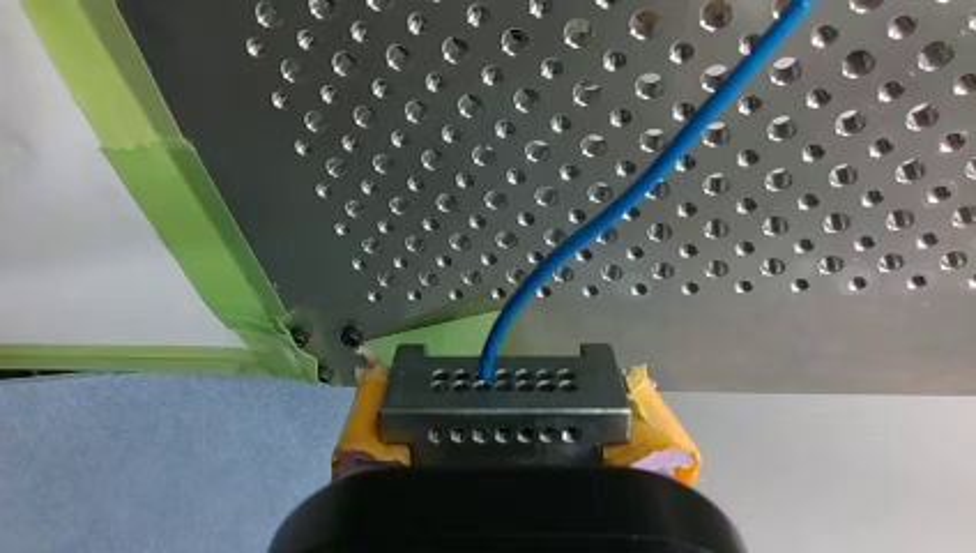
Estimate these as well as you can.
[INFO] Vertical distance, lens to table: 21.3 cm
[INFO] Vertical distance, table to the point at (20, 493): 3.7 cm
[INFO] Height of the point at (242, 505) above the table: 1.8 cm
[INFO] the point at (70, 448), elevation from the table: 1.9 cm
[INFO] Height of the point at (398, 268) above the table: 0.0 cm
